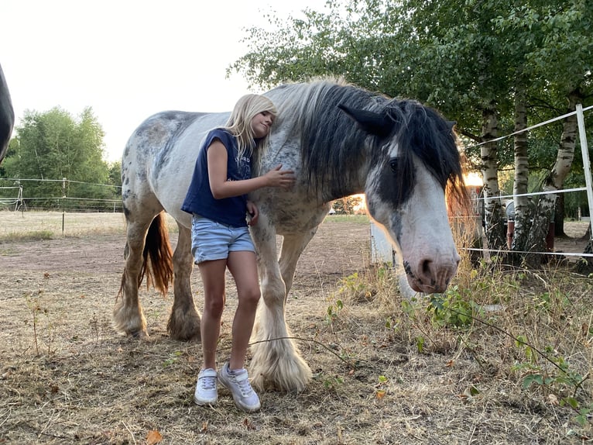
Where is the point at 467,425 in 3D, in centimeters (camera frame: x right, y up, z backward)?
(86, -101, -211)

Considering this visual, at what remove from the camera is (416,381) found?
2686 millimetres

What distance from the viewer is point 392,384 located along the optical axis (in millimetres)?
2650

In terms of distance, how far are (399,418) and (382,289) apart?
266 centimetres

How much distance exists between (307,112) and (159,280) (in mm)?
2656

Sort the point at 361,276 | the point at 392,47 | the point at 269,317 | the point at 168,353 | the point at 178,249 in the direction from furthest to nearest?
the point at 392,47, the point at 361,276, the point at 178,249, the point at 168,353, the point at 269,317

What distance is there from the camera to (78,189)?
40.8 m

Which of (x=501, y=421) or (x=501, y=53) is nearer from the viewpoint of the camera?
(x=501, y=421)

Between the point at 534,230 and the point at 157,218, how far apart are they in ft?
17.6

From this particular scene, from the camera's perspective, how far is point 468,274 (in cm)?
430

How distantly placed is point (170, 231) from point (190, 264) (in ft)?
42.9

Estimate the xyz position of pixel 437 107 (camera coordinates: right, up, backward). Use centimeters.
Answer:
(222, 181, -663)

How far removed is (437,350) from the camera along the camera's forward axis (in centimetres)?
317

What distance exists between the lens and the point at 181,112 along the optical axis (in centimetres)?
432

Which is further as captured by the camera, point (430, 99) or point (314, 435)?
point (430, 99)

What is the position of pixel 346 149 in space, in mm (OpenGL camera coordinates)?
(303, 443, -2553)

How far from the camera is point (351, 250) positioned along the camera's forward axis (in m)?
10.8

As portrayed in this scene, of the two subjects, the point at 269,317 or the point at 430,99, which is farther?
the point at 430,99

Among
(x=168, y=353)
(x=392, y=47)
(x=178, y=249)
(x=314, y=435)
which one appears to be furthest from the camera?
(x=392, y=47)

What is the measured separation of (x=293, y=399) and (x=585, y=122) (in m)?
10.7

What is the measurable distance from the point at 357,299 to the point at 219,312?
9.67 ft

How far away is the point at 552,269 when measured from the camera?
4.89 meters

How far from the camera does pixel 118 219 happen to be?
71.5 ft
